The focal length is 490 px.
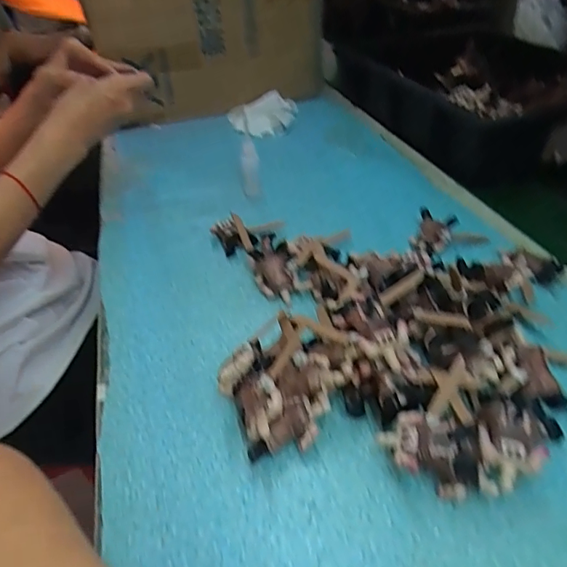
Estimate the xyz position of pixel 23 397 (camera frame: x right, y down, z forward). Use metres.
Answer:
(-0.294, 0.129, 0.548)

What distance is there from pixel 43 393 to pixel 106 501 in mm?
300

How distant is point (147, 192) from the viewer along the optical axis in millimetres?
645

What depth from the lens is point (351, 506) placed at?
299 millimetres

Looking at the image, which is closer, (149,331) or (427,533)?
(427,533)

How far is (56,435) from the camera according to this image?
1.837 ft

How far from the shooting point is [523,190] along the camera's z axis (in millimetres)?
665

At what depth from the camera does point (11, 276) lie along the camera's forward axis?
1.925 feet

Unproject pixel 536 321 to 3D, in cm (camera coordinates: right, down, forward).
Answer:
(21.2, 3.2, 40.8)

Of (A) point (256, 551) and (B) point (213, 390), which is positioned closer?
(A) point (256, 551)

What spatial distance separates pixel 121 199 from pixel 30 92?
19.0cm

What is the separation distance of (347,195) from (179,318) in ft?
1.18

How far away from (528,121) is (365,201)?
232 mm

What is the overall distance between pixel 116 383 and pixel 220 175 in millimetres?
323

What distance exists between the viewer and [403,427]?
0.30 m

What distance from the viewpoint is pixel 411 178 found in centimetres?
72.8

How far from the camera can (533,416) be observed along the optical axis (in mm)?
309

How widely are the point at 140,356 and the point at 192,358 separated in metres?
0.04

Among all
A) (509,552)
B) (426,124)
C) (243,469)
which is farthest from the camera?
(426,124)

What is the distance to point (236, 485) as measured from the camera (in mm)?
312

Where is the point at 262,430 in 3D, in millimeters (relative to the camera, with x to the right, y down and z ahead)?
(-13, 92, 305)

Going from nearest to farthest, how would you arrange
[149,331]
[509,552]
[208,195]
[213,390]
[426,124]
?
[509,552] < [213,390] < [149,331] < [208,195] < [426,124]

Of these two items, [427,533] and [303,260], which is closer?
[427,533]
